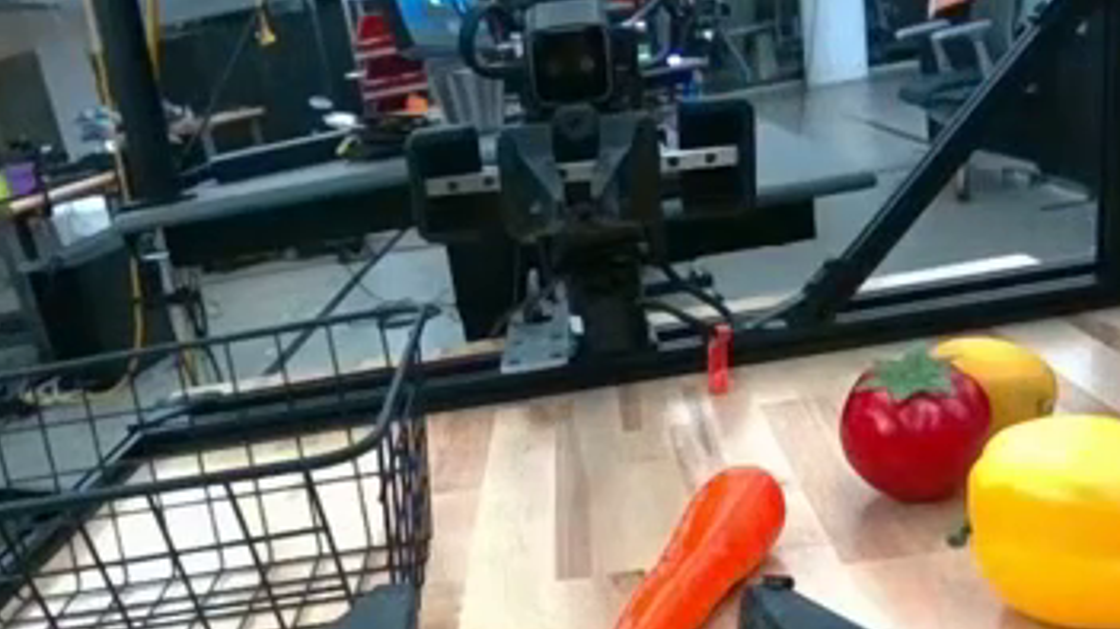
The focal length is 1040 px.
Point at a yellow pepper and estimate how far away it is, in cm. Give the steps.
Pixel: (1099, 499)
Opposite edges: (1078, 626), (1107, 420)
Size in the image = sqrt((1107 - 1078)^2 + (626 - 420)^2) = 208 px
Real size ≈ 7.5 cm
Depth = focal length * real size / size in the image = 1040 * 7.5 / 208 = 37.5 cm
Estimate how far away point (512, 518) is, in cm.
57.2
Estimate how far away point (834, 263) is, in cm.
73.2
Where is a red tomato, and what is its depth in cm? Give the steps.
Pixel: (914, 419)
Opposite edges: (878, 489), (948, 364)
Size in the image = sqrt((948 - 878)^2 + (489 - 364)^2) = 143 px
Real size ≈ 6.8 cm
Depth = focal length * real size / size in the image = 1040 * 6.8 / 143 = 49.5 cm
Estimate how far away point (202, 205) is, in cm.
111.2
